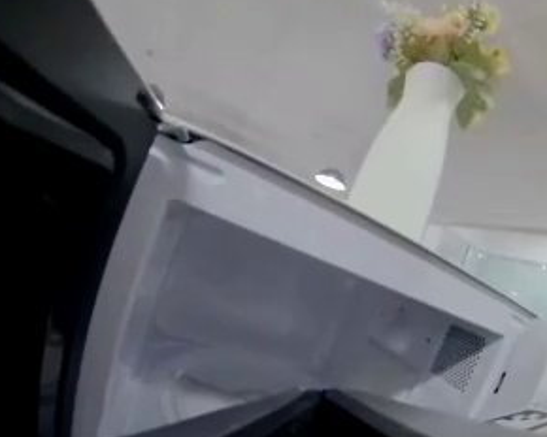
[request] distance from camera to point 251,166 (centimeters)? A rough figure will do. Number only.
[reply] 13
[request] Given point 198,38 and point 176,80, return the one closer to the camera.
[reply] point 198,38
[request] In this picture, how far from the camera is point 165,194 (centimeters)? A rough figure will do. Number only.
[reply] 12
[request] Between point 257,230 and point 495,61, what's closest to the camera?
[reply] point 257,230
[request] In this photo, does point 430,343 lie less than 50 cm from the point the shot was taken from?
[reply] yes
[request] Next, the distance between point 176,80 and point 165,194. Give it in centimeters. A rough figure will do. Number only.
[reply] 533
